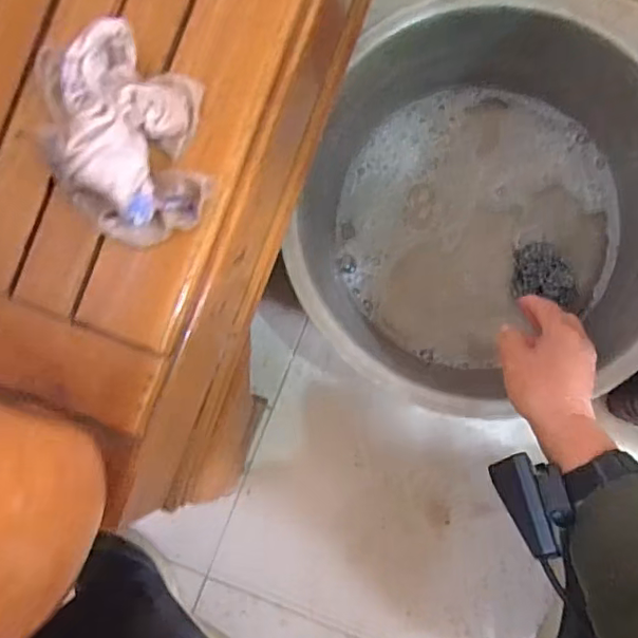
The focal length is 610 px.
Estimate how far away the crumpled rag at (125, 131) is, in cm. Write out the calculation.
Edges: (123, 17), (125, 243)
Actual size ≈ 12.6 cm
Apparent size = √((125 - 123)² + (243 - 17)²) = 226 px
Depth = focal length × actual size / apparent size = 610 × 12.6 / 226 = 34.0 cm
